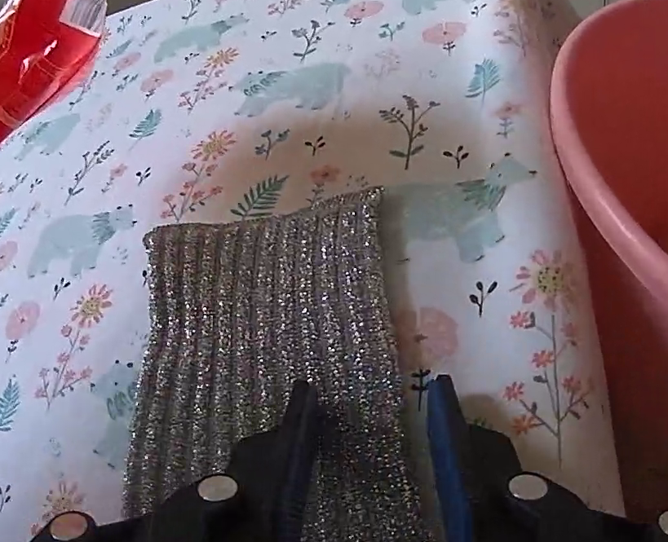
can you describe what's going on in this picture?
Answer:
a black gripper is reaching over a sparkly, ribbed silver cloth lying on a white surface printed with bears, flowers and leaves. part of a shiny red package shows at the top left, and a pink basin is at the right edge.
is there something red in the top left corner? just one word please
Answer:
yes
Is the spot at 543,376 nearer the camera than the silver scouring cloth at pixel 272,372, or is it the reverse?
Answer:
the spot at 543,376
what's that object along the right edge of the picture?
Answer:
a pink basin
